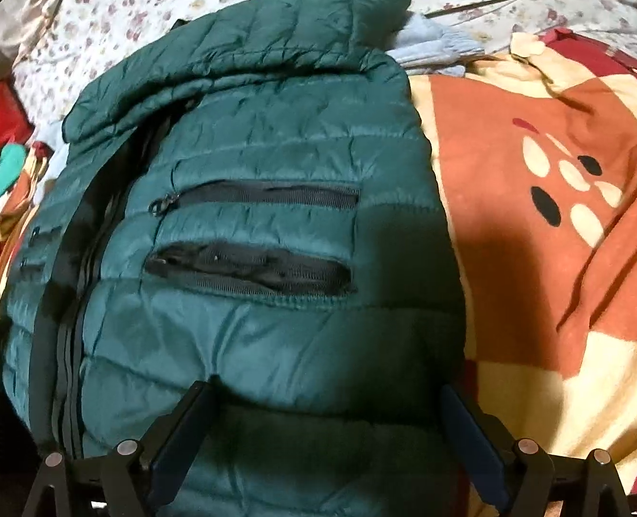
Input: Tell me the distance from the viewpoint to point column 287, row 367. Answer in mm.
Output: Around 103 mm.
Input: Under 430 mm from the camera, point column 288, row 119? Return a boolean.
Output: True
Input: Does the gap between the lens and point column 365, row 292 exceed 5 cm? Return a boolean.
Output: True
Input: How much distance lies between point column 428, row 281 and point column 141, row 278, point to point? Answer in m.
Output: Around 0.140 m.
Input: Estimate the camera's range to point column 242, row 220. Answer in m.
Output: Around 0.142 m.
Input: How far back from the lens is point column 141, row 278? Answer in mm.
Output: Around 137 mm.
